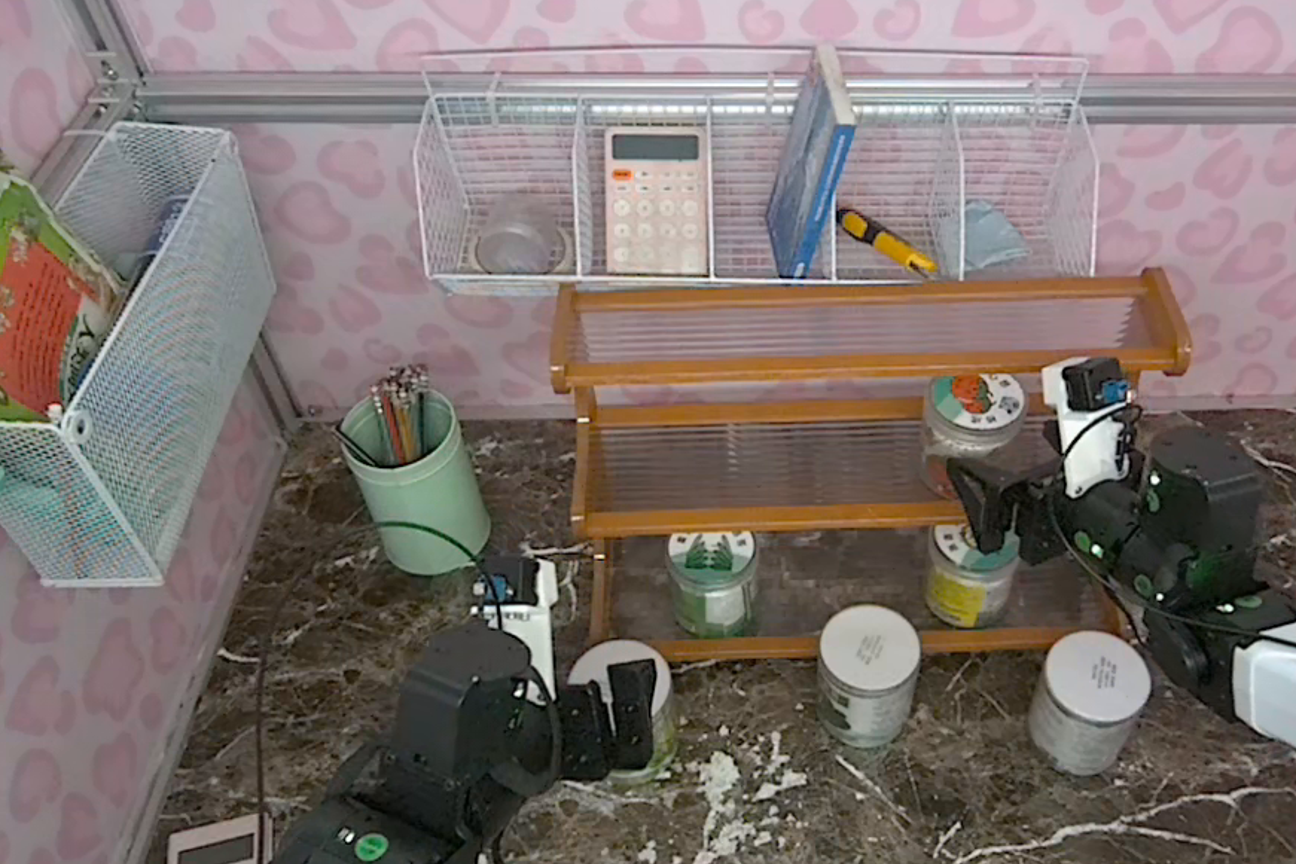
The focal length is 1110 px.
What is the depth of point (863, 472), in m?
1.129
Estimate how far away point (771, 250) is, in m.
1.012
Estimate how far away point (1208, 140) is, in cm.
102.8
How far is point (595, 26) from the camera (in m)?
0.950
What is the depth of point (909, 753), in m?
0.970
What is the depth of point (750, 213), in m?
1.075
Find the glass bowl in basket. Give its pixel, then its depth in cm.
(506, 247), 98.0 cm
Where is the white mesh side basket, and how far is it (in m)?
(94, 491), 0.740 m
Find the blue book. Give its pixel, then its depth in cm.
(805, 182), 90.5 cm
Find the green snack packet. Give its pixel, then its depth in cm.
(9, 296), 75.2 cm
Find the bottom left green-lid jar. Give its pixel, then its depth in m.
(711, 573), 0.972 m
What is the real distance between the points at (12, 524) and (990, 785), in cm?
77.0
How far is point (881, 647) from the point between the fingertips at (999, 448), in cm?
19.1
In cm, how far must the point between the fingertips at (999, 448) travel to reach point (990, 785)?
29.6
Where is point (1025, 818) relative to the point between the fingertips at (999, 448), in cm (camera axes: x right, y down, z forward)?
3.5, 30.7, 5.9
